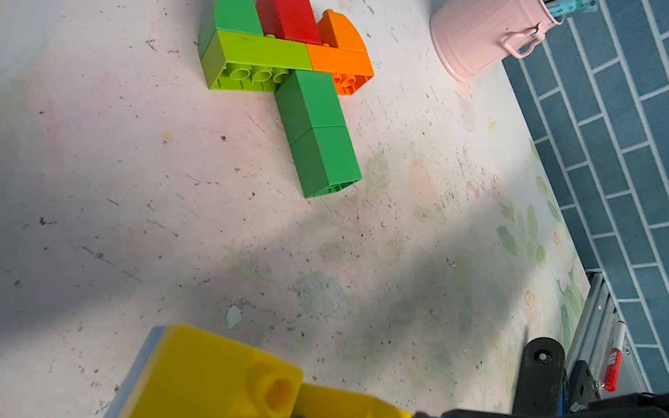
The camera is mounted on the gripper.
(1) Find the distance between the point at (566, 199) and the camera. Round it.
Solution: It's about 61 cm away.
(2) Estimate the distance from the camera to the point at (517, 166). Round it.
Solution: Estimated at 50 cm.
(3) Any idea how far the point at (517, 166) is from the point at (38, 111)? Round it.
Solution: 52 cm
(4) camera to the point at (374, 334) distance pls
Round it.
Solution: It's about 27 cm away.
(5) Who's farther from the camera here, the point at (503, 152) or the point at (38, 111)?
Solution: My answer is the point at (503, 152).
